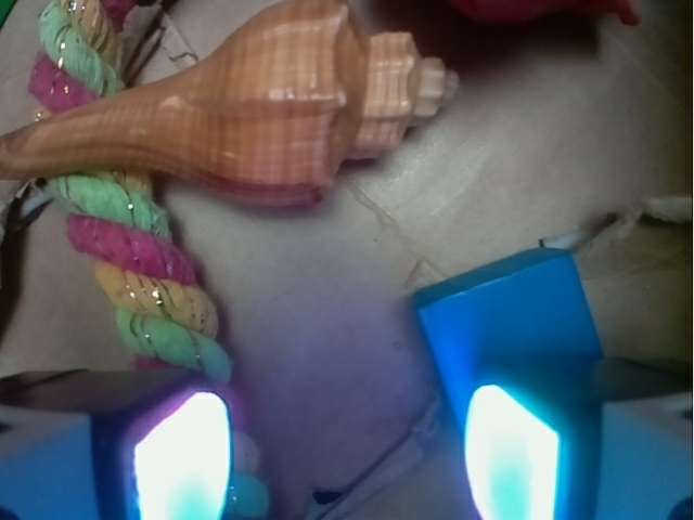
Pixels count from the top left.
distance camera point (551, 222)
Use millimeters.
The camera is 68 mm from point (551, 222).
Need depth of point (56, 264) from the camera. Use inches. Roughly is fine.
3 in, roughly.
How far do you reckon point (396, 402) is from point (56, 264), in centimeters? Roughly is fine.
It's about 8 cm.
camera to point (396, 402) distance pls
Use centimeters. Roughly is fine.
About 7 cm.
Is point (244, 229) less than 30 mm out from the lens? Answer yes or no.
no
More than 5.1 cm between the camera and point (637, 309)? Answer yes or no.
yes
